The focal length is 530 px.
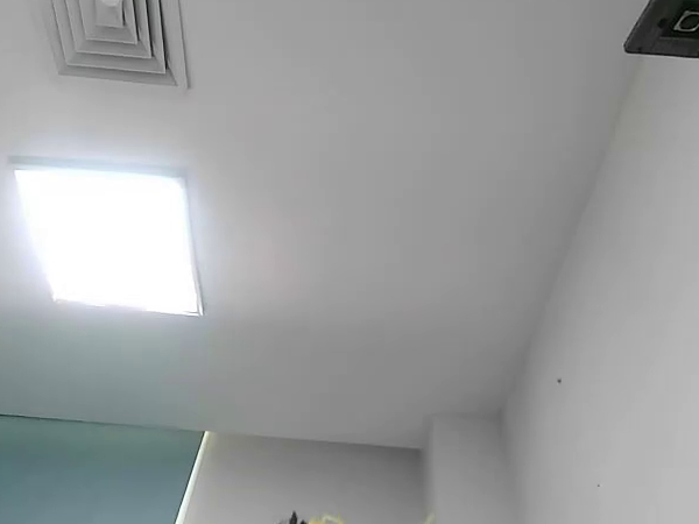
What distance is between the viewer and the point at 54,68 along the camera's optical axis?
896mm

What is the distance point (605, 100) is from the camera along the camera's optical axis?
875 mm

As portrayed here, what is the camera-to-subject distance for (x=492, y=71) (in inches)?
33.80

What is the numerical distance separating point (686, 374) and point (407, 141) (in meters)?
0.542

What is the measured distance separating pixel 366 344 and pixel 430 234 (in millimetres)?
327

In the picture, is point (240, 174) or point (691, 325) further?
point (240, 174)

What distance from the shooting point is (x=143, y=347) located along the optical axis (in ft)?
4.268

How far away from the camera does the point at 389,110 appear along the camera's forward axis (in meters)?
0.904

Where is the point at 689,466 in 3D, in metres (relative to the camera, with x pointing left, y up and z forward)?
(-0.403, -0.243, 0.641)

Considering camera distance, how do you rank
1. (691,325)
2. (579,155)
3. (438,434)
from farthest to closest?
(438,434)
(579,155)
(691,325)

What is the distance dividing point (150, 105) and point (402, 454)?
1.102 metres

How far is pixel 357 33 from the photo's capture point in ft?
2.733

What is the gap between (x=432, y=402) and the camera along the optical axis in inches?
52.19

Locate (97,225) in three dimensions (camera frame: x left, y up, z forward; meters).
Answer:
(0.522, 0.076, 1.086)

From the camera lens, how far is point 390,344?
1.223 m

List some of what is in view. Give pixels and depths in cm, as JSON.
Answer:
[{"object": "ceiling light", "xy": [108, 241], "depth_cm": 110.9}]

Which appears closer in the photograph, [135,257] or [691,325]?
[691,325]

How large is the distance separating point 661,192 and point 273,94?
24.19 inches
